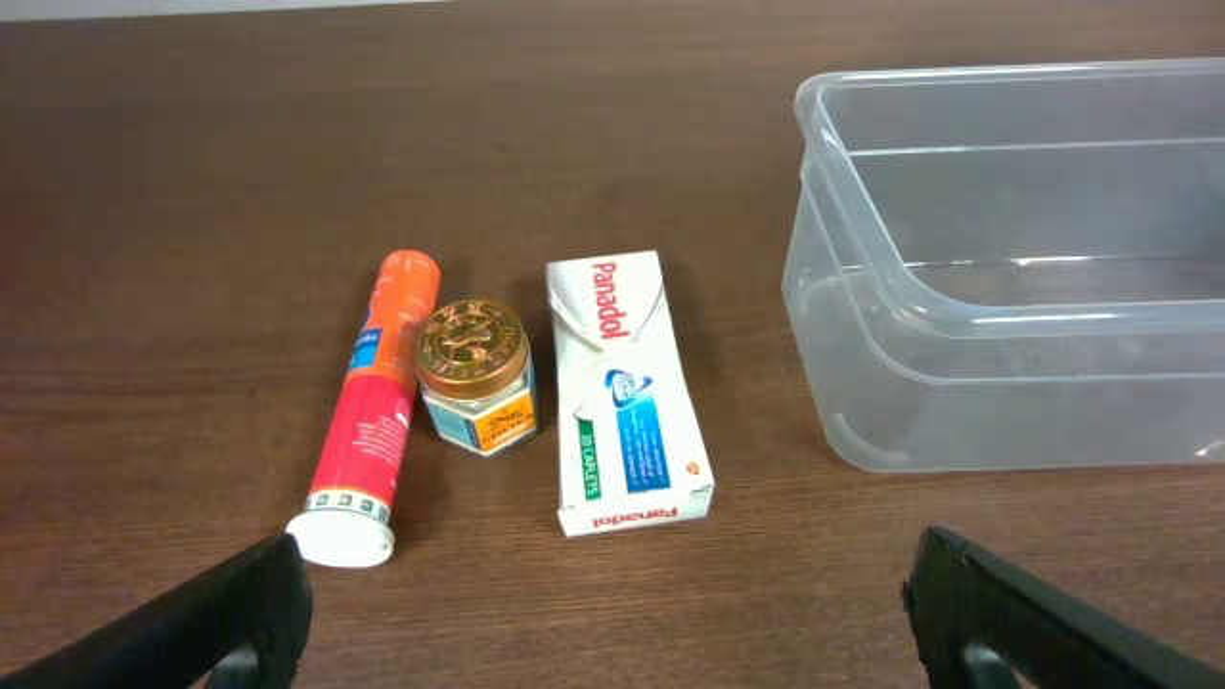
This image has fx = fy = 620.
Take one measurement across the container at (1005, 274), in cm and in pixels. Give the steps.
Physical size ≈ 15.4 cm
Opposite edges: (1000, 67), (1012, 467)
Apparent size = √((1012 - 1000)² + (467 - 67)²) = 400 px
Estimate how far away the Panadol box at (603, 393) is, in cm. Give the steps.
Physical size ≈ 4.6 cm
Opposite edges: (559, 399), (684, 384)
Apparent size = √((684 - 559)² + (399 - 384)²) = 126 px
Distance from the camera = focal length · physical size / apparent size = 620 · 4.6 / 126 = 22.6 cm
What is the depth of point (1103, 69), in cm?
24.0
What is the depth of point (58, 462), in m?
0.250
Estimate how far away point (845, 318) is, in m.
0.213
